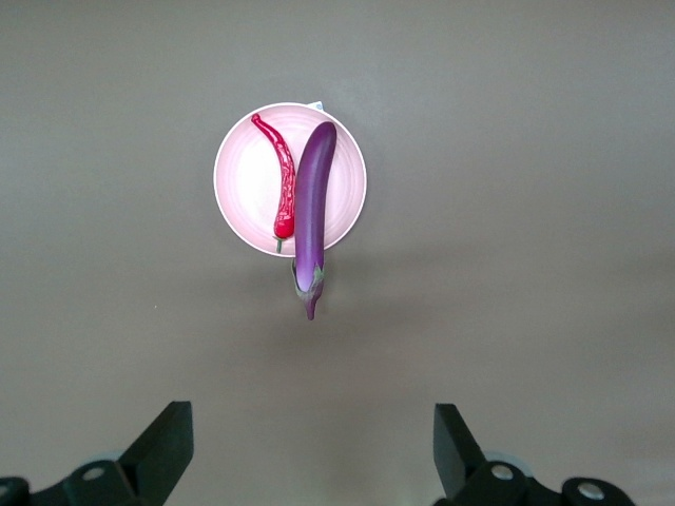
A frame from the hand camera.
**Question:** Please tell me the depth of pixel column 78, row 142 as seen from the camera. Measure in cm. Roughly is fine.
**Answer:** 54

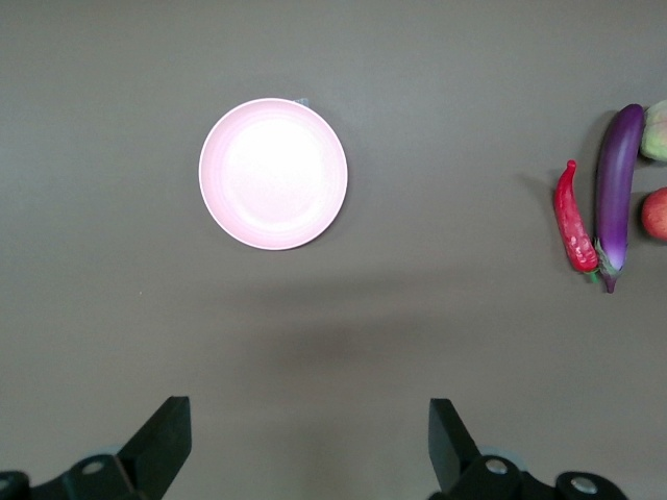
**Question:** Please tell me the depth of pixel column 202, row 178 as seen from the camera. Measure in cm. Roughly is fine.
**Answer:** 53

